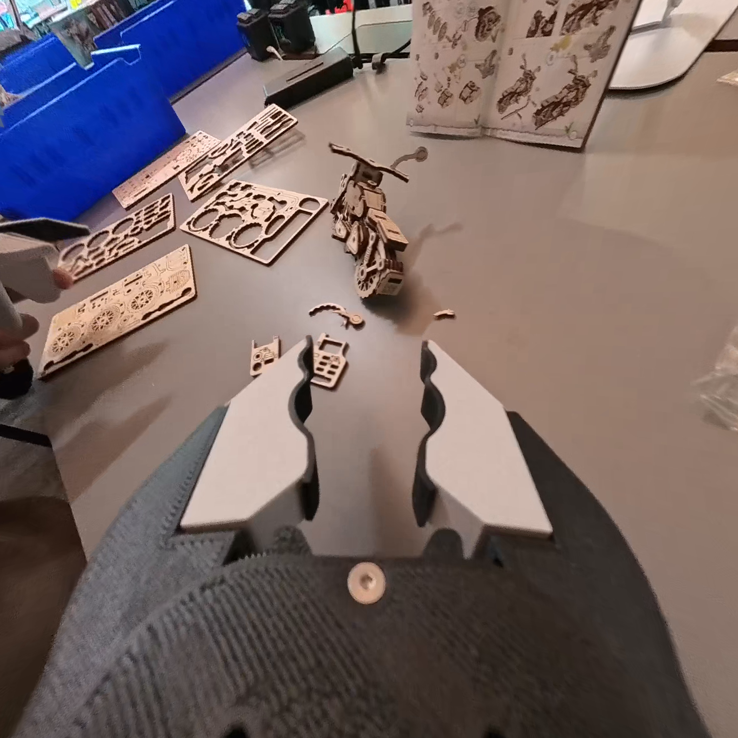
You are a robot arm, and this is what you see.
estimated depth of pixel (496, 207) (centimeters) = 23
range to pixel (614, 238) (centimeters) = 19
pixel (242, 182) distance from lens (centimeters) = 37
